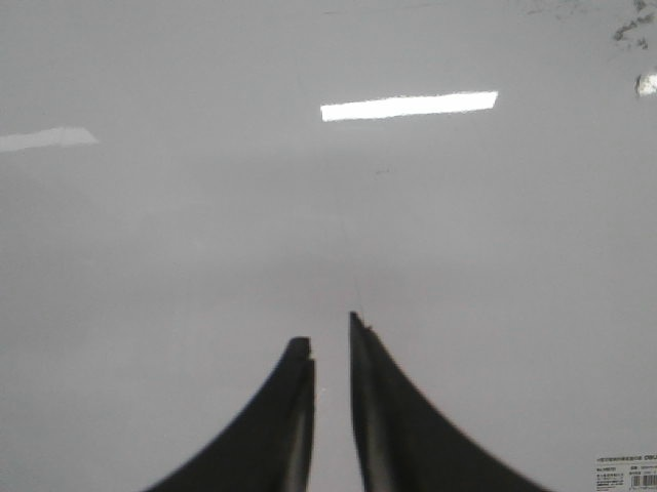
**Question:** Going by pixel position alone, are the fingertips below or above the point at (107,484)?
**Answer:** The fingertips appear above the point at (107,484) in the picture.

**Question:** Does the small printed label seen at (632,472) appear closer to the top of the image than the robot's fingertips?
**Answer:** No.

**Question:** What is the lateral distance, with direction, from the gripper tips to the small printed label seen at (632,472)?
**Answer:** Maybe 0.208 m right.

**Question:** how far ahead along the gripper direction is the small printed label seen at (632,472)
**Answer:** Still 0.175 m.

